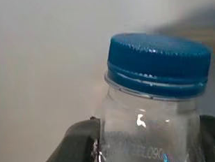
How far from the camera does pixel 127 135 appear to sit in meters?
0.080

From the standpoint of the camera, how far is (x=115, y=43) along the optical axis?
7.7 centimetres

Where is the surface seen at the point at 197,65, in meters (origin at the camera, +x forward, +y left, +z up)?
(0.071, -0.023, 0.004)

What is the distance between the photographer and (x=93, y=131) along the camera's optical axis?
0.080 meters

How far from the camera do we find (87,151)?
7.3cm

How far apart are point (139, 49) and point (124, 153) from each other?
30 millimetres

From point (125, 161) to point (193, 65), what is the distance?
3.2 centimetres

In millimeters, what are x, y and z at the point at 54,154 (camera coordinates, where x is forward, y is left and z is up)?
(73, 14, -19)

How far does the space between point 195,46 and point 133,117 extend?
0.087 feet

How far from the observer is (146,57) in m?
0.072

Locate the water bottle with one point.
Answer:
(153, 160)

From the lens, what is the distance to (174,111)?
0.254ft

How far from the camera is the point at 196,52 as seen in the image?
0.235 feet

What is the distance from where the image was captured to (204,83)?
0.249 feet
